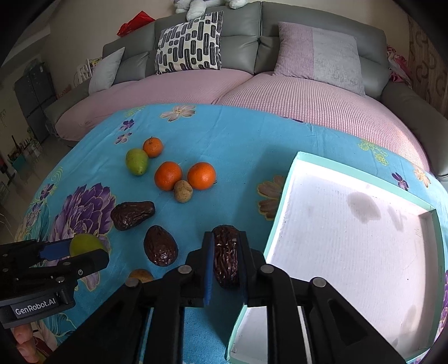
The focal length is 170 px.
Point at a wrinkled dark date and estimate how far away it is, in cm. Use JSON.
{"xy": [226, 234], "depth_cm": 14.4}
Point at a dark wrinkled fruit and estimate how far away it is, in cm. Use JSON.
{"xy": [126, 215], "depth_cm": 16.9}
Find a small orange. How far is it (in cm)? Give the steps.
Pixel: (201, 176)
Endpoints: (187, 175), (215, 175)
Size in the image = 215 - 187 = 28 px
Real size ≈ 3.5 cm
Distance = focal length * real size / size in the image = 170 * 3.5 / 28 = 21.2 cm
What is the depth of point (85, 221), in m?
0.190
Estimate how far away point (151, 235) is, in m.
0.150
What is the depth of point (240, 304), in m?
0.129
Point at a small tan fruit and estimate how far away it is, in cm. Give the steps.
Pixel: (182, 188)
Endpoints: (183, 180), (183, 202)
Size in the image = 202 - 180 = 22 px
Real size ≈ 2.7 cm
Distance = focal length * real size / size in the image = 170 * 2.7 / 22 = 20.9 cm
